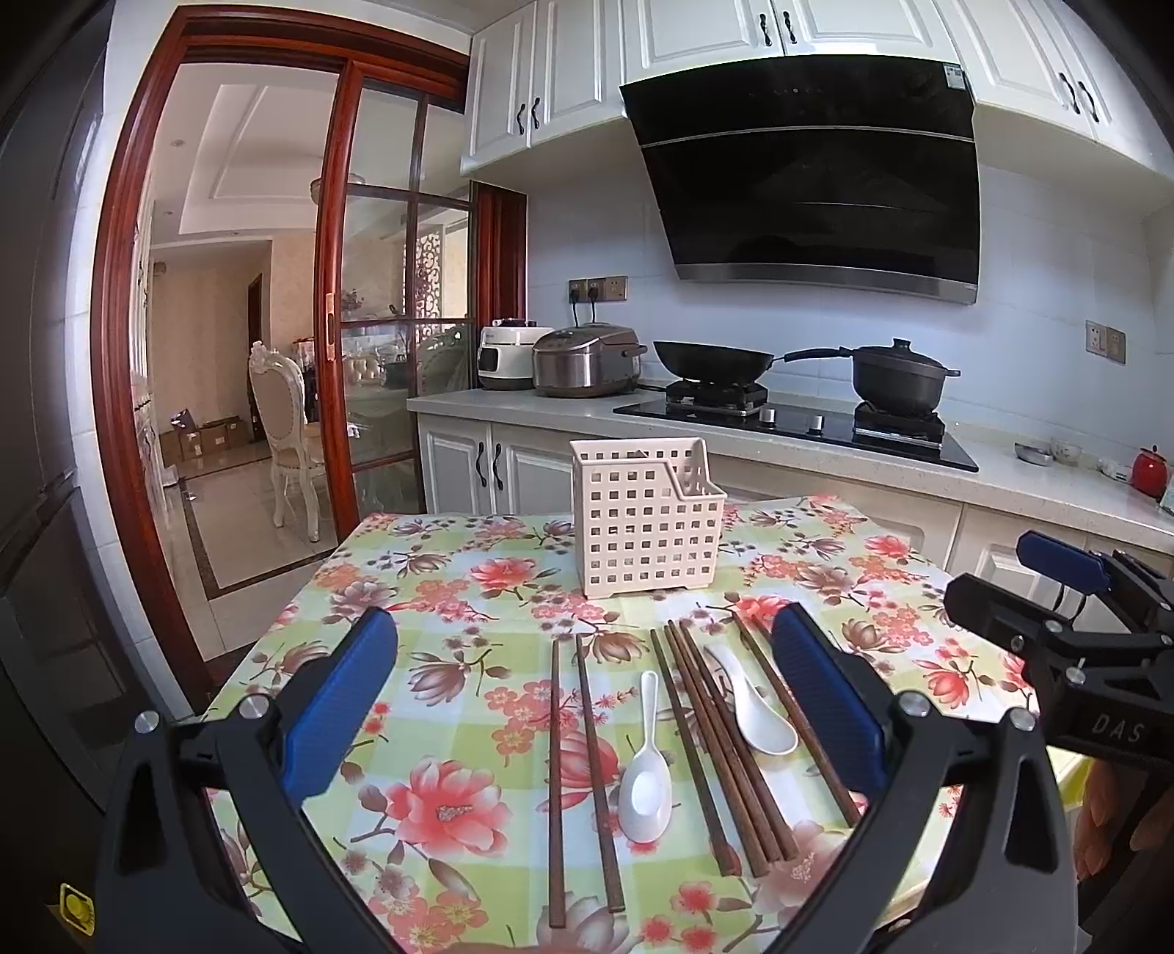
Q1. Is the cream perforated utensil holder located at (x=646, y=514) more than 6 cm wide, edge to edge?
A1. yes

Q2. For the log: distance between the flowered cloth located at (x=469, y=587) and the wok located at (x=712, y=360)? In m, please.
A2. Looks like 0.770 m.

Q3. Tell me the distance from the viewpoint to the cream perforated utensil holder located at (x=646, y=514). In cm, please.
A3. Maybe 43.6 cm.

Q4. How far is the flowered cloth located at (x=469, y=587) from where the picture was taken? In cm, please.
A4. The flowered cloth located at (x=469, y=587) sits about 47.9 cm away.

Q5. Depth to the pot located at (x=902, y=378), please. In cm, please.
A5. 74.8 cm from the camera.

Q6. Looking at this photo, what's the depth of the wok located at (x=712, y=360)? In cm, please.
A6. The depth is 99.0 cm.

